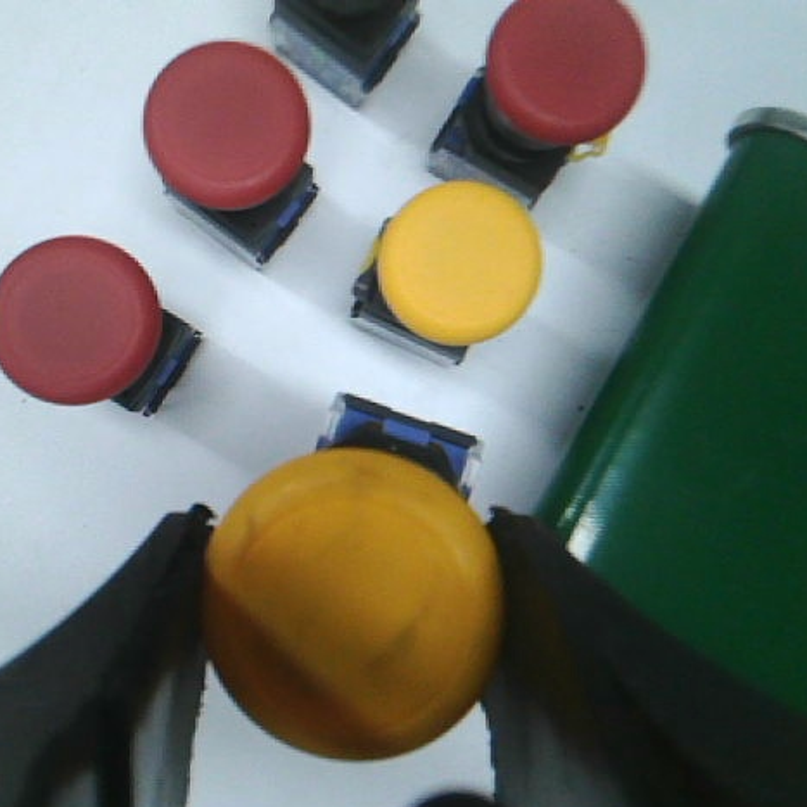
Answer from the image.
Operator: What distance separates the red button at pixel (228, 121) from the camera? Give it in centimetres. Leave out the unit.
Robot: 19.5
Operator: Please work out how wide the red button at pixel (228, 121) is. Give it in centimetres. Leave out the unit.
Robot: 3.7
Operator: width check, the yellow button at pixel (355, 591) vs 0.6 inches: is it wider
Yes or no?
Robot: yes
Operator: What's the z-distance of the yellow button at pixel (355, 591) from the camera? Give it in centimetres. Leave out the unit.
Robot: 10.1
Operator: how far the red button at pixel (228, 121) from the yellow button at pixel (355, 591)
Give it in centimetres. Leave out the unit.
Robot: 13.0
